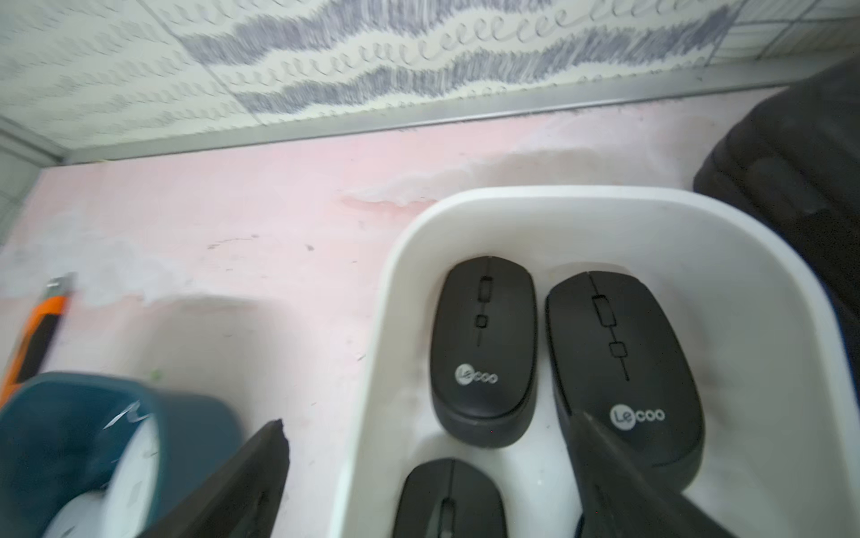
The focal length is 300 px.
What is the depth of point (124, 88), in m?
0.32
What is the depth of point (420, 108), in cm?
28.4
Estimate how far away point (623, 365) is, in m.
0.14
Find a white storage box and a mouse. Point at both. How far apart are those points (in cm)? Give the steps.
White storage box: at (739, 294), depth ≈ 12.4 cm
Mouse: at (485, 323), depth ≈ 16.2 cm
Gap in the image plane ≈ 10.0 cm
Depth gap = 16.2 − 12.4 = 3.8 cm
Total distance = √(gap in the image plane² + depth gap²) = √(10.0² + 3.8²) = 10.7 cm
